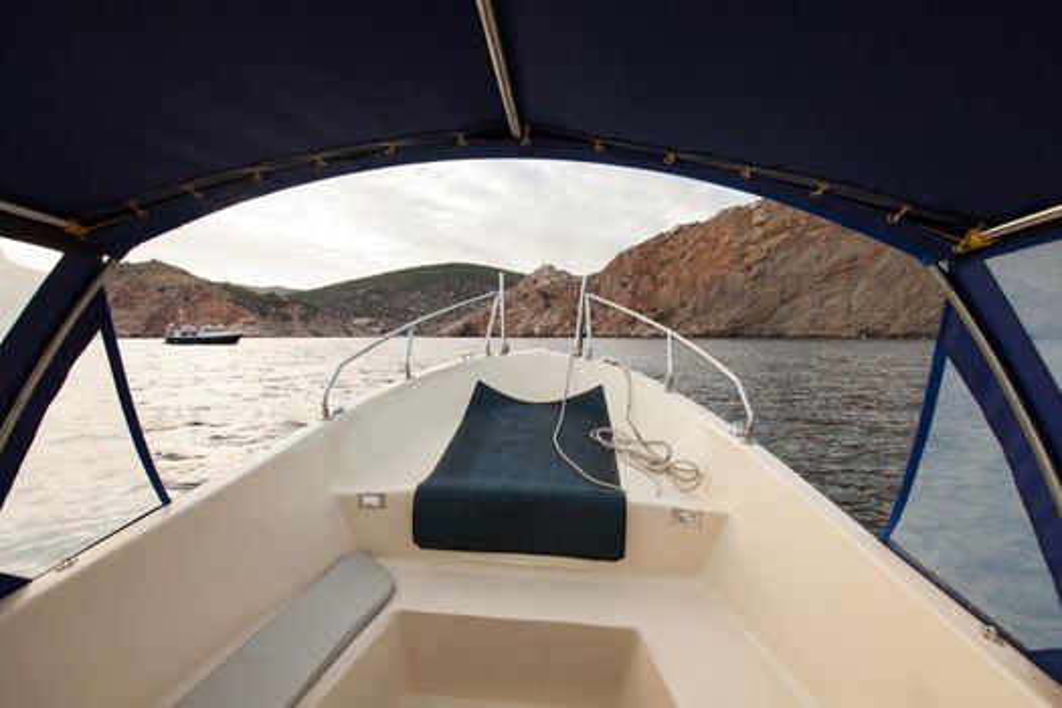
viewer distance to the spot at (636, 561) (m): 1.196
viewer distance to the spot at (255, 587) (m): 1.032
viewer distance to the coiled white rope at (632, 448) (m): 1.571
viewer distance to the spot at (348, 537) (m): 1.228
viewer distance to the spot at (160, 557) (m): 0.924
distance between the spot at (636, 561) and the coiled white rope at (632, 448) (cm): 42.9
